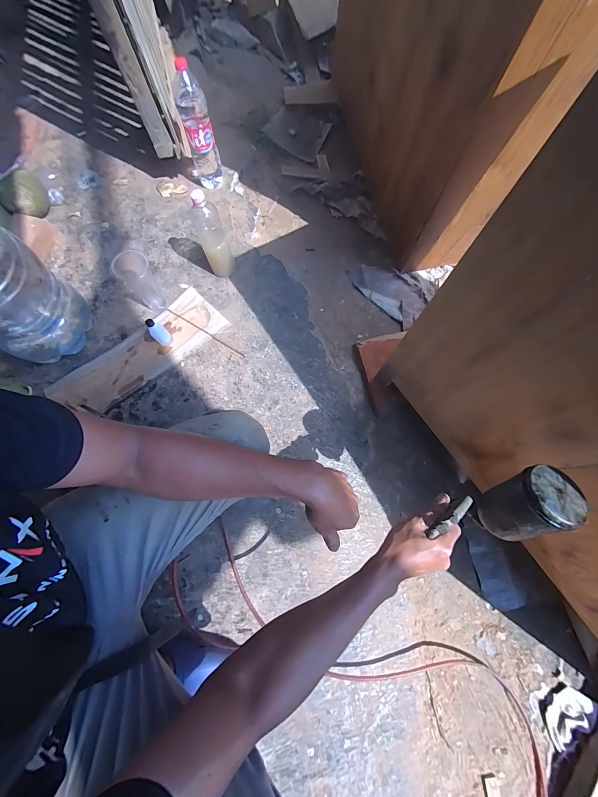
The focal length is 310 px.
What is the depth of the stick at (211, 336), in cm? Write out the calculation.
Edge pixels: (168, 308), (245, 357)
Actual size: about 27.2 cm
Apparent size = sqrt((245 - 168)^2 + (357 - 308)^2) = 91 px
Distance from the camera = focal length * actual size / apparent size = 310 * 27.2 / 91 = 92.7 cm
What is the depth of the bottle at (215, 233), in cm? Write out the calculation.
Edge pixels: (196, 188), (225, 277)
Actual size: about 26.4 cm
Apparent size = sqrt((225 - 196)^2 + (277 - 188)^2) = 94 px
Distance from the camera = focal length * actual size / apparent size = 310 * 26.4 / 94 = 87.1 cm
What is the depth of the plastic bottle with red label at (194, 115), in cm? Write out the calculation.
Edge pixels: (176, 56), (216, 188)
Actual size: about 43.1 cm
Apparent size = sqrt((216 - 176)^2 + (188 - 56)^2) = 138 px
Distance from the camera = focal length * actual size / apparent size = 310 * 43.1 / 138 = 96.8 cm
